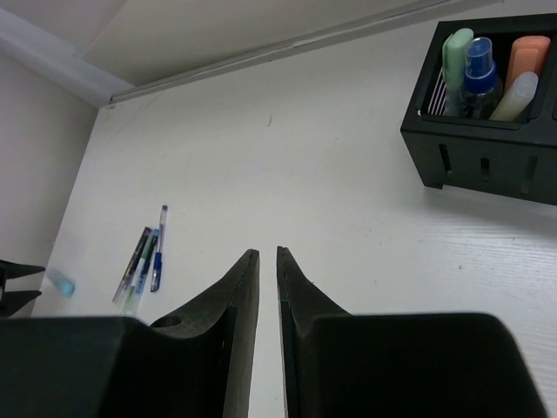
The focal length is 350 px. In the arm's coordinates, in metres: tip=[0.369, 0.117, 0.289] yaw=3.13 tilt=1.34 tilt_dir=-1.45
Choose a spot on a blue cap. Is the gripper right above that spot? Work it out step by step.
Blue cap: pixel (480, 73)
Going straight down, the gripper lands at: (403, 319)
Gap right in the image ≈ 0.112 m
Gap up in the image ≈ 0.154 m
Image right, in the arm's axes = (cos(yaw), sin(yaw)) = (cos(3.13), sin(3.13)) = (-1.000, 0.012)
Image up, in the arm's axes = (-sin(yaw), cos(yaw)) = (-0.012, -1.000)
Move = gap right × image right + gap up × image up = 0.112 × (-1.000, 0.012) + 0.154 × (-0.012, -1.000) = (-0.114, -0.153) m
New position = tip + move = (0.369, 0.117) + (-0.114, -0.153) = (0.255, -0.036) m
Distance to move = √((-0.114)² + (-0.153)²) = 0.191 m
Lined up (within 0.02 m)? 0.191 ≥ 0.02, so no
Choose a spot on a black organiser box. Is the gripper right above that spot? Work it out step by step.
Black organiser box: pixel (507, 158)
Going straight down, the gripper lands at: (403, 319)
Gap right in the image ≈ 0.116 m
Gap up in the image ≈ 0.096 m
Image right, in the arm's axes = (cos(yaw), sin(yaw)) = (cos(3.13), sin(3.13)) = (-1.000, 0.012)
Image up, in the arm's axes = (-sin(yaw), cos(yaw)) = (-0.012, -1.000)
Move = gap right × image right + gap up × image up = 0.116 × (-1.000, 0.012) + 0.096 × (-0.012, -1.000) = (-0.117, -0.095) m
New position = tip + move = (0.369, 0.117) + (-0.117, -0.095) = (0.252, 0.022) m
Distance to move = √((-0.117)² + (-0.095)²) = 0.151 m
Lined up (within 0.02 m)? 0.151 ≥ 0.02, so no
